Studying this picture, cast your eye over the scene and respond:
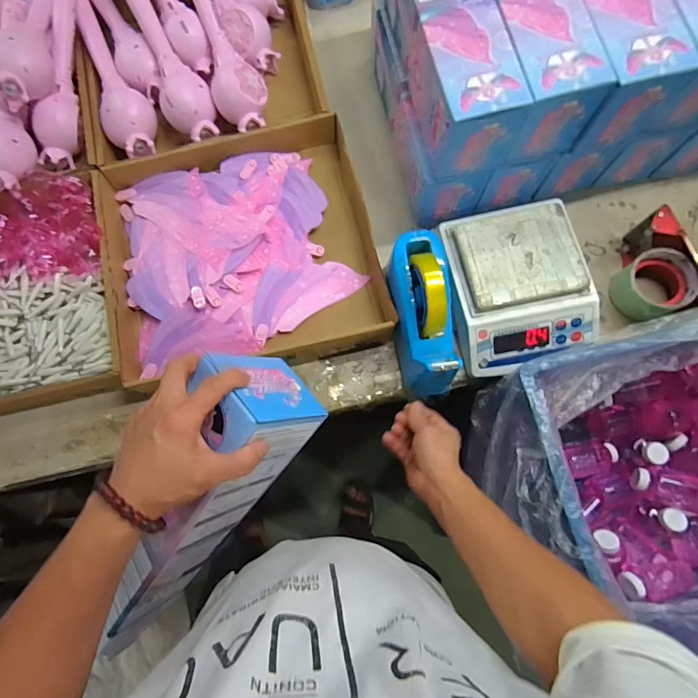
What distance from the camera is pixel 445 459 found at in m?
0.502

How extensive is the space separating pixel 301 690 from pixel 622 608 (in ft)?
1.273

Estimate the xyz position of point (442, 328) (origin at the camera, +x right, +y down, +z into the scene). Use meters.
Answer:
(0.114, -0.025, 0.556)

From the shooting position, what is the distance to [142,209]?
661 mm

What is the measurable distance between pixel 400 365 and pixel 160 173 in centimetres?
49.5

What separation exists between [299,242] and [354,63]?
365 millimetres

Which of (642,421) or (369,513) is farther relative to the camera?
(369,513)

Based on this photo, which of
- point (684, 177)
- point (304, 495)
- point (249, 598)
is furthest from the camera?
point (304, 495)

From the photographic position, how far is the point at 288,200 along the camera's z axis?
2.192ft

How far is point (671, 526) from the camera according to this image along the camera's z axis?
0.686 metres

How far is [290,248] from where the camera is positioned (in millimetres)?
657

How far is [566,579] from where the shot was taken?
377 mm

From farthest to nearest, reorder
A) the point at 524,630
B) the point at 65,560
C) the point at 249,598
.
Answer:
the point at 524,630, the point at 249,598, the point at 65,560

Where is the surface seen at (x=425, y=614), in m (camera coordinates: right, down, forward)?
(0.060, 0.214, 0.348)

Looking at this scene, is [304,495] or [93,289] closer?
[93,289]

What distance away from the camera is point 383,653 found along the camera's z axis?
0.261m

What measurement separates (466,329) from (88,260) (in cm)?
58.5

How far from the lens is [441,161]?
0.557 m

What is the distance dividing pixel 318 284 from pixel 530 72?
0.349m

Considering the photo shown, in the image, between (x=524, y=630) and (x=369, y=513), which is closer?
(x=524, y=630)

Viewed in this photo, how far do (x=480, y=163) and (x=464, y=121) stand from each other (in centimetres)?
8.8

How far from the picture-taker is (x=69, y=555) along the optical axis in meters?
0.285

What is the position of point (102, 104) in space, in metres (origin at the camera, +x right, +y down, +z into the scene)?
(-0.394, -0.388, 0.651)
